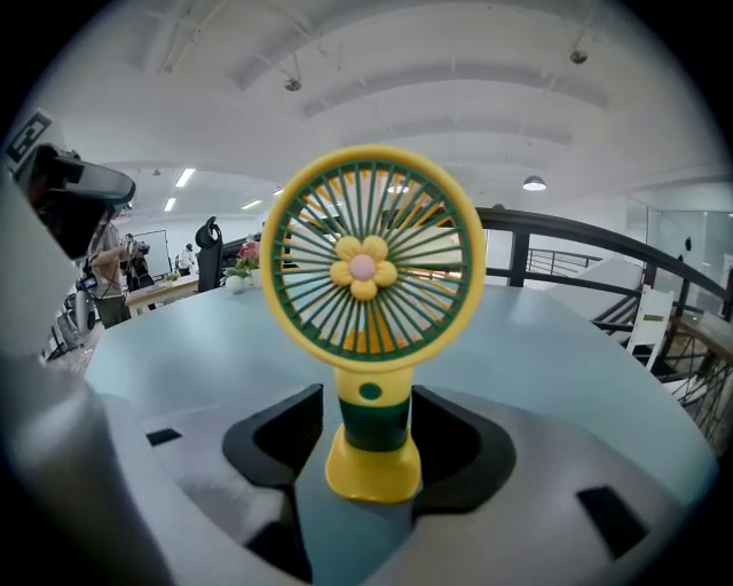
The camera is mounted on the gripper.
Input: Can you tell how far pixel (289, 347) is from the camera?
Output: Maybe 0.7 ft.
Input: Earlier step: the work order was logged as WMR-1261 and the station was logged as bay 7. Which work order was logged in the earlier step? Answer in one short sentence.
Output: The work order logged was WMR-1261.
Input: distance from the fan at (369, 269) to pixel (493, 226)?
Output: roughly 2.4 ft
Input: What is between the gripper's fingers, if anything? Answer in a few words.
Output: The lower part of a small fan
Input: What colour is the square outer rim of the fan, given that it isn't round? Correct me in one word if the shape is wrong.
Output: Round
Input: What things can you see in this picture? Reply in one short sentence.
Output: I can see a small fan, a light blue table, black gripper fingers, some flowers, a dark railing, a white chair and ceiling lights.
Input: Checking: how far is the fan at (369, 269) from my camera right now?
Output: 0.2 ft.
